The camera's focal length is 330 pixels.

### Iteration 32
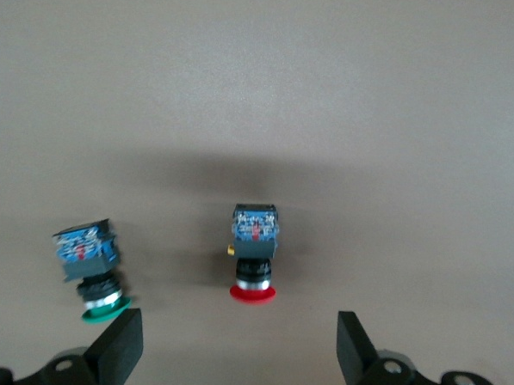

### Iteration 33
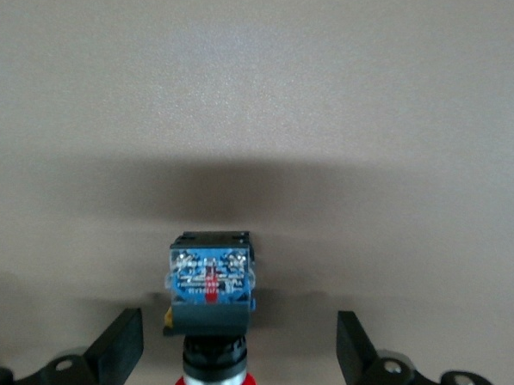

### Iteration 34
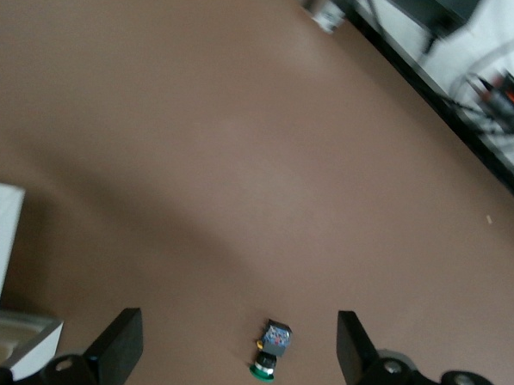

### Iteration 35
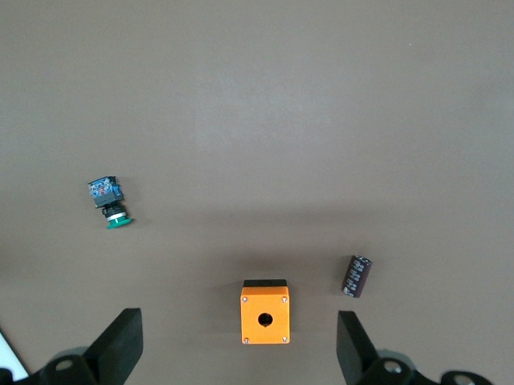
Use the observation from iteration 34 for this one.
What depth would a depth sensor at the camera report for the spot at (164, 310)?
474 millimeters.
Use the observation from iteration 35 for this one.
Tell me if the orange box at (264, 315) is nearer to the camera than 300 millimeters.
No.
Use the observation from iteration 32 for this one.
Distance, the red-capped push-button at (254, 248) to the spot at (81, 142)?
163 millimeters.
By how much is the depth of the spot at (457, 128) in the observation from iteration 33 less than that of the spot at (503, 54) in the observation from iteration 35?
340 millimeters.
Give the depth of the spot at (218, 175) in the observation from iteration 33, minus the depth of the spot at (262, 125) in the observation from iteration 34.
-327 millimeters.
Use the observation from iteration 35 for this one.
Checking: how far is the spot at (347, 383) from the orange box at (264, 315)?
393 millimeters.
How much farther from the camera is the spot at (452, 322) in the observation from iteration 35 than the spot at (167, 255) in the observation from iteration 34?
78 millimeters.
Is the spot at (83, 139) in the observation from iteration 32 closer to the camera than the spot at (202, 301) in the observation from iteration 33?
No.
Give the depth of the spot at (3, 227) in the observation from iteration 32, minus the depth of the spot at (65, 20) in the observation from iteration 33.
134 millimeters.
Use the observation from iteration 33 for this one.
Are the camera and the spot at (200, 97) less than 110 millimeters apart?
No.
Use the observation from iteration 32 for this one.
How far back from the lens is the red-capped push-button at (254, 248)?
259 millimeters.
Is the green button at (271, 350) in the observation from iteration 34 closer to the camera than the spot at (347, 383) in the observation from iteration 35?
No.
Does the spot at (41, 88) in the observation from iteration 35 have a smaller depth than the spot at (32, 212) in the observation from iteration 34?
No.
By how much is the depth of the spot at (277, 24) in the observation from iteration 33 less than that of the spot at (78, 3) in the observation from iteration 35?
358 millimeters.
